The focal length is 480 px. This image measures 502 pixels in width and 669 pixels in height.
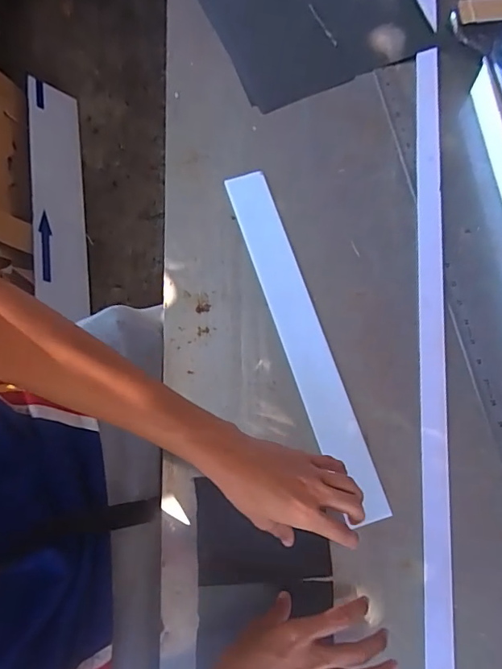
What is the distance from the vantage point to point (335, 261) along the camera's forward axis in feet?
2.037

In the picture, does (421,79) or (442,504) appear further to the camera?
(421,79)

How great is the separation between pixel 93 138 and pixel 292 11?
3.745 feet

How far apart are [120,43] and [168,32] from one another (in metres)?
1.297

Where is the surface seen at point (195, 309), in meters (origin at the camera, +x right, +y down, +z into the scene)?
(-0.067, -0.020, 0.586)

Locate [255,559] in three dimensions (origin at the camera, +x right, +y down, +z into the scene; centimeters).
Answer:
(0.4, 24.2, 46.6)

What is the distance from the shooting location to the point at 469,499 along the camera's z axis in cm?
51.3

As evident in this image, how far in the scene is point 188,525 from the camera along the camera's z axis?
0.491 metres

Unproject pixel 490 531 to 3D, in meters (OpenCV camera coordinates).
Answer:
(0.266, 0.225, 0.495)

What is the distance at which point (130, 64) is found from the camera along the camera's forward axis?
6.057 feet

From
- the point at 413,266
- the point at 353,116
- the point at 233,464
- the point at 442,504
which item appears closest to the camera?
the point at 233,464

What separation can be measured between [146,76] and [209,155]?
1310mm

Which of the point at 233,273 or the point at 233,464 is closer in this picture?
the point at 233,464

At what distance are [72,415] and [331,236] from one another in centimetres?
38.2

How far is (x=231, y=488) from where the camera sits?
15.74 inches

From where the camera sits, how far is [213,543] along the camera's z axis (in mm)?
467

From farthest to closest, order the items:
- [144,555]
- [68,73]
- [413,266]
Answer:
[68,73] > [413,266] > [144,555]

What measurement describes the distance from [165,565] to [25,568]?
0.505ft

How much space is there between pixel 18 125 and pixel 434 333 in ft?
5.091

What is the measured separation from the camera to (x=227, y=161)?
67.2 centimetres

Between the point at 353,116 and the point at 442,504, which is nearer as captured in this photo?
the point at 442,504

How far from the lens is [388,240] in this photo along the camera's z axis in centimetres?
61.3

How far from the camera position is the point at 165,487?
20.17 inches
